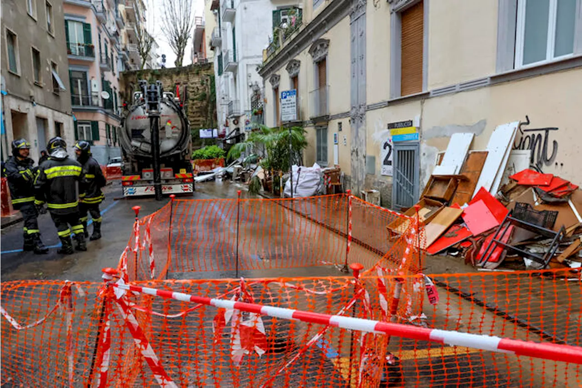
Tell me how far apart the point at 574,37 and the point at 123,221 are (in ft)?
33.2

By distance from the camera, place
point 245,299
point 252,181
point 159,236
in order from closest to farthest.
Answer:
point 245,299 < point 159,236 < point 252,181

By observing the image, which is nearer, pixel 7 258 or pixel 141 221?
pixel 141 221

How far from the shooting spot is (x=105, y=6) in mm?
32062

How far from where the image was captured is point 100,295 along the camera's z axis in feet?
8.05

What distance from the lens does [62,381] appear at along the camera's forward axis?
3.16 meters

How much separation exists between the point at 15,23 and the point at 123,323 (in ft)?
54.4

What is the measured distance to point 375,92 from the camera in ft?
38.7

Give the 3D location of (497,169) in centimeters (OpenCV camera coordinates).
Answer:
(369, -44, 693)

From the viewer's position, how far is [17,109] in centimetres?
1420

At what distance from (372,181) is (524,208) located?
640 centimetres

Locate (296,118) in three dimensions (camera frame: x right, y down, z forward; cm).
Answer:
(22, -326, 1664)

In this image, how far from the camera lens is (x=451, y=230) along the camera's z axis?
22.8 feet

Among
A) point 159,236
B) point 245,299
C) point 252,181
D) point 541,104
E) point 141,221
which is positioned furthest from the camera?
point 252,181

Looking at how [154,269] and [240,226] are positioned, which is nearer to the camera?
[154,269]

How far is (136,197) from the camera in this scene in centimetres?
1384

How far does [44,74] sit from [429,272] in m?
18.6

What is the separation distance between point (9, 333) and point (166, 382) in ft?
6.82

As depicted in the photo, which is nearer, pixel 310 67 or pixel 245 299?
pixel 245 299

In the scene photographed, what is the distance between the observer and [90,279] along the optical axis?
18.6ft

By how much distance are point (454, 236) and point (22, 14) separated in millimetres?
17688

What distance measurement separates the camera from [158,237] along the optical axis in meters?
8.20

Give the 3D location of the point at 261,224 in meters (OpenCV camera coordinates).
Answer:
(-0.74, 0.78, 9.73)
